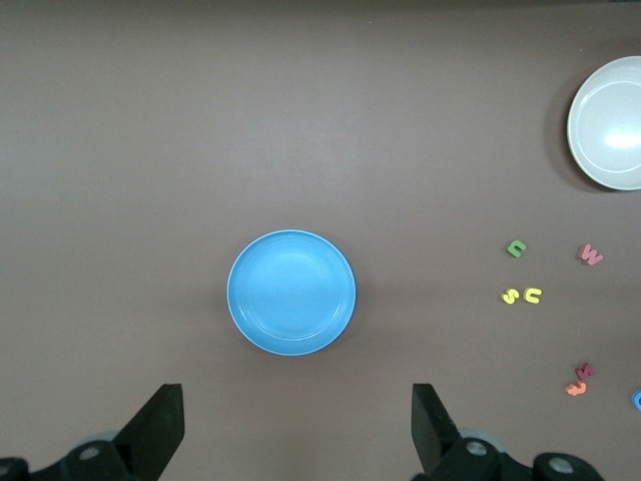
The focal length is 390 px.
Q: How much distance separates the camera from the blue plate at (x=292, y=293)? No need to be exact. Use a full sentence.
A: The blue plate at (x=292, y=293) is at a depth of 62 cm.
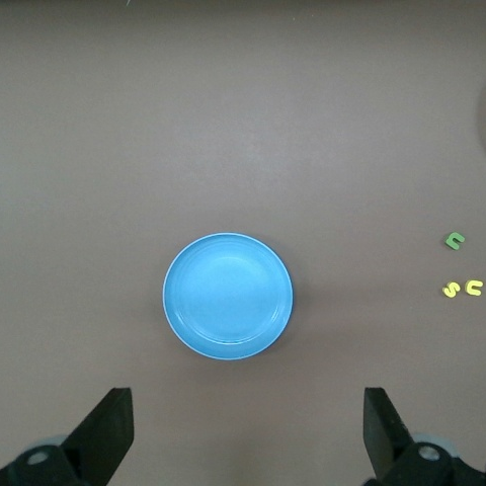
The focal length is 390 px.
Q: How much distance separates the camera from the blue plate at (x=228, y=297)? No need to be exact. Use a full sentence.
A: The blue plate at (x=228, y=297) is at a depth of 62 cm.
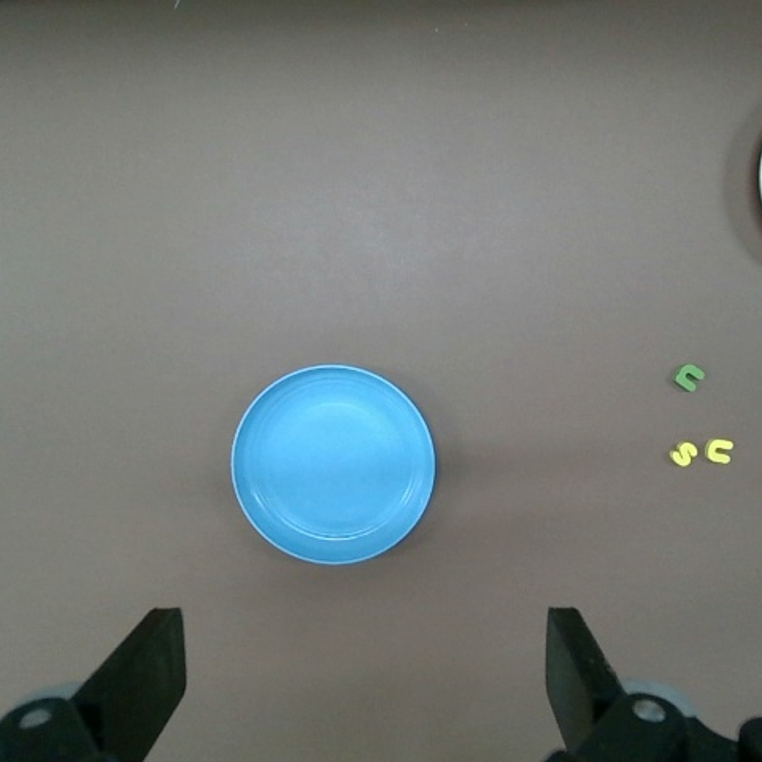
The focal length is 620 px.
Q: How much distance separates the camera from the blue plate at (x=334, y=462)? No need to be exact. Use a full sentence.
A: The blue plate at (x=334, y=462) is at a depth of 62 cm.
